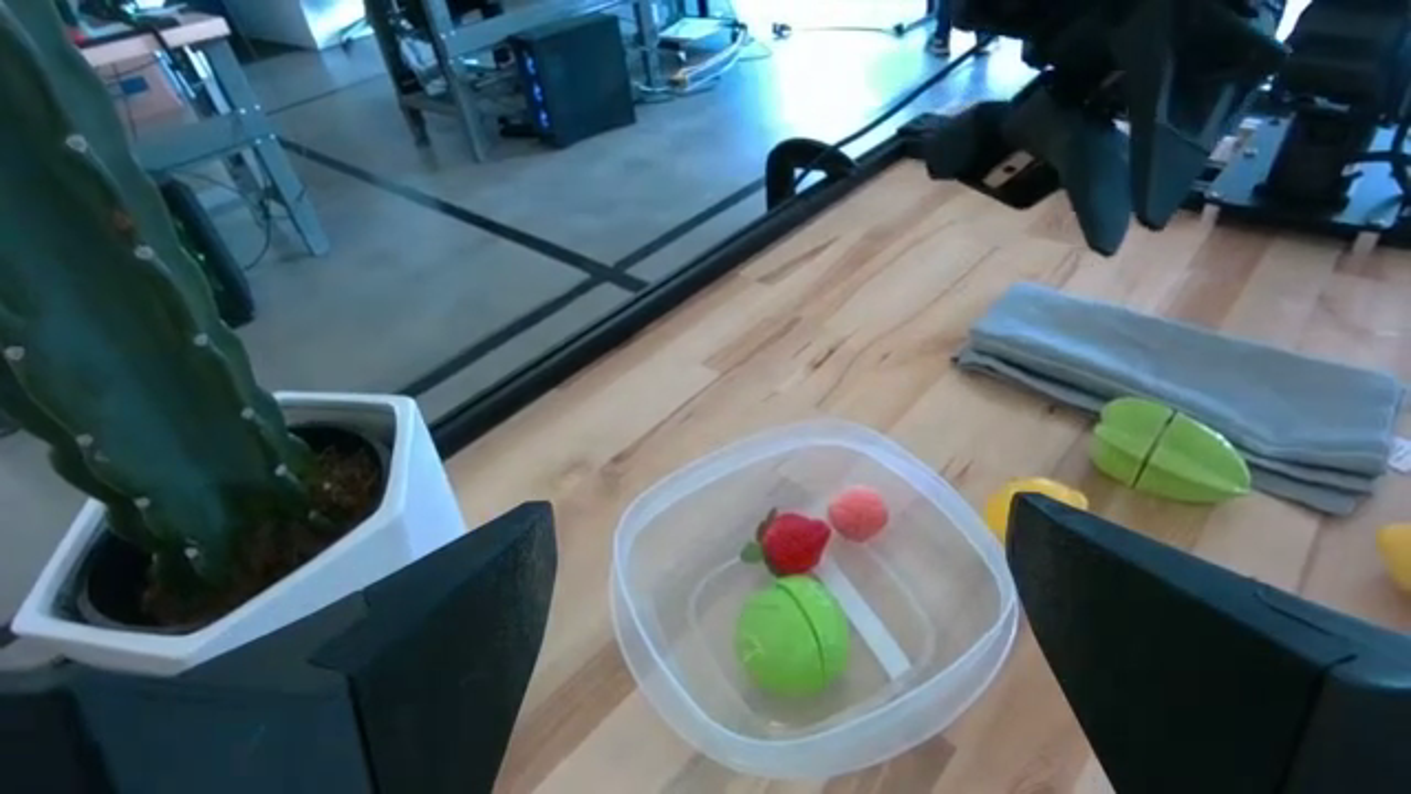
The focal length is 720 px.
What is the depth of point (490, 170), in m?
3.56
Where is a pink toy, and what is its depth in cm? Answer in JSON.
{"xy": [854, 508], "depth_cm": 39.1}
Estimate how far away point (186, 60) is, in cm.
238.2
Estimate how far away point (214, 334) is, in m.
0.22
